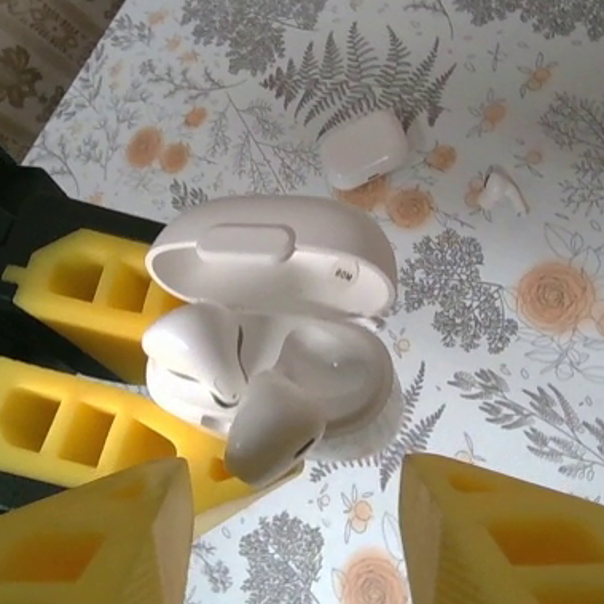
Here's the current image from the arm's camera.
the earbud at (196, 341) L-R distance from jaws - Left by 0.6 in.
the earbud at (196, 341) along-axis offset from the gripper tips - 0.6 in.
the white rounded charging case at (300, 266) distance along gripper axis - 0.7 in.
